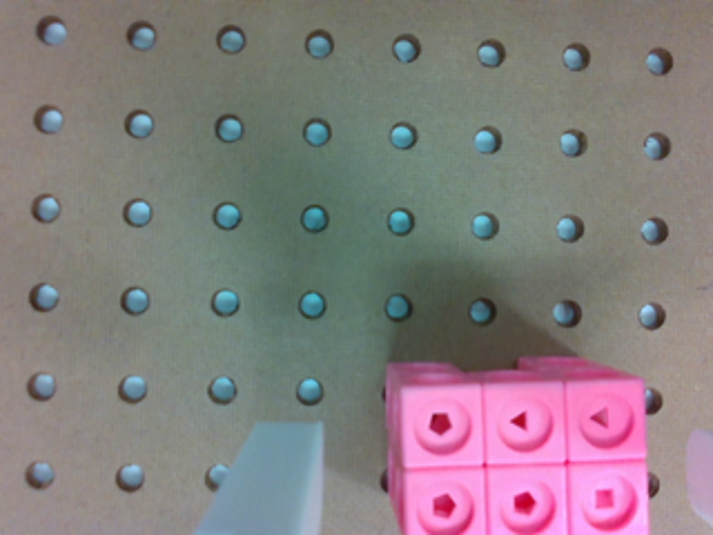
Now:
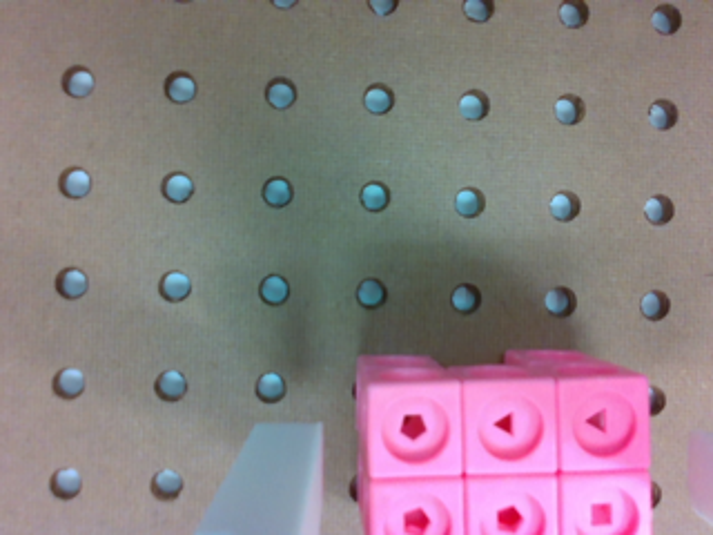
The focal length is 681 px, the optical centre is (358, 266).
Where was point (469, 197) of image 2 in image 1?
[484, 221]
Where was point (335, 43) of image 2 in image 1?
[364, 87]
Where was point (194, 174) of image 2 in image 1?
[242, 204]
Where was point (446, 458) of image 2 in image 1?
[469, 450]
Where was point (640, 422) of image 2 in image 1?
[637, 418]
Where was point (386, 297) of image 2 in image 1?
[411, 311]
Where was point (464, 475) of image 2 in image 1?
[485, 465]
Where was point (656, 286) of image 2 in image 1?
[652, 299]
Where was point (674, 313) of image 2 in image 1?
[669, 322]
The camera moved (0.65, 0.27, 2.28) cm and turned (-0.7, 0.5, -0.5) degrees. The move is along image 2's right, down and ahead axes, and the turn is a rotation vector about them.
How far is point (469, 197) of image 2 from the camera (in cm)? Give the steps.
In image 1: (484, 221)
Lens distortion: small
With the camera's turn undone = (484, 221) rotated by (0.7, -0.5, 0.5) degrees = (478, 214)
Shift in y = 214 - 197 = 17 px
Pixels from centre = 214 - 266 = -52 px
Depth = (focal length * move down - pixels from centre * move ahead) / shift = (681 * 0.27 - (-52) * 2.28) / 17 = (183.87 - (-118.56)) / 17 = 302.43 / 17 = 17.8 cm
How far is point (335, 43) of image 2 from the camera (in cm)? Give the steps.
In image 1: (364, 87)
Lens distortion: small
With the camera's turn undone = (364, 87) rotated by (0.7, -0.5, 0.5) degrees = (360, 78)
Shift in y = 78 - 43 = 35 px
Pixels from centre = 78 - 266 = -188 px
Depth = (focal length * move down - pixels from centre * move ahead) / shift = (681 * 0.27 - (-188) * 2.28) / 35 = (183.87 - (-428.64)) / 35 = 612.51 / 35 = 17.5 cm
